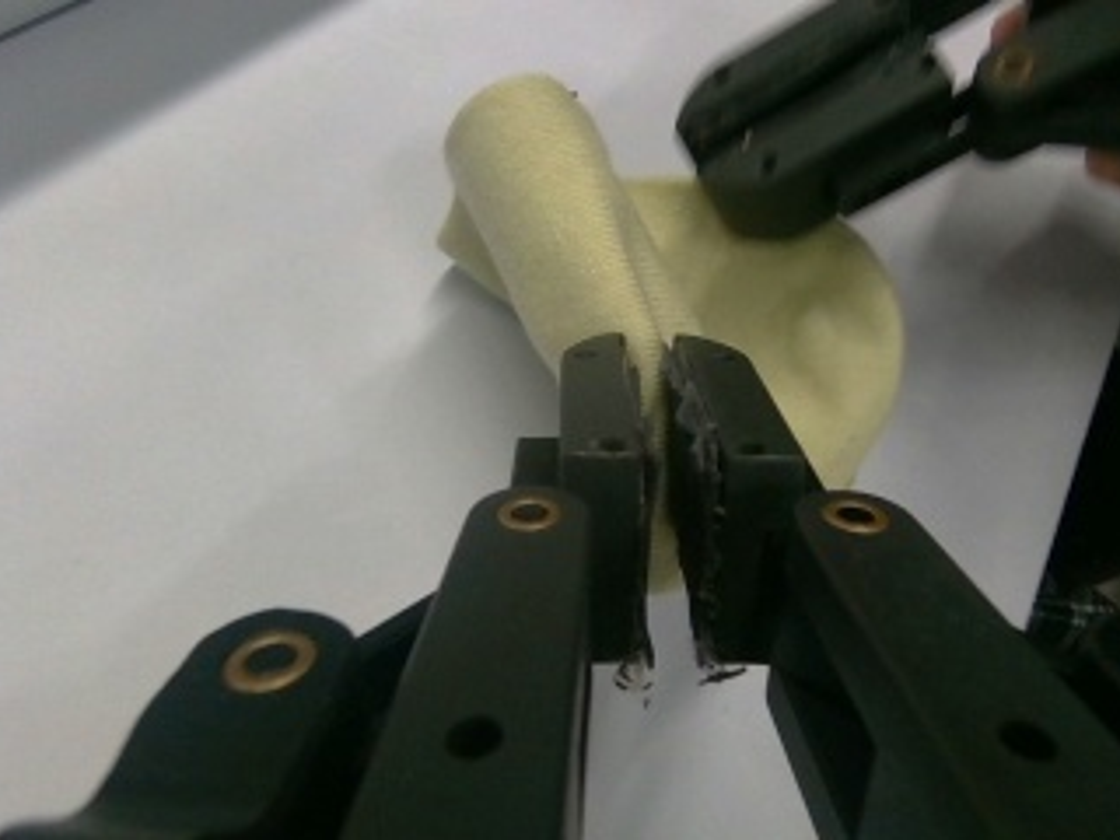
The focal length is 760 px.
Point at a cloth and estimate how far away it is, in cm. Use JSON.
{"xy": [610, 253], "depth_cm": 10.6}
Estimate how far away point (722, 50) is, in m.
0.208
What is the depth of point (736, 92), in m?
0.127
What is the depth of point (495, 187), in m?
0.111
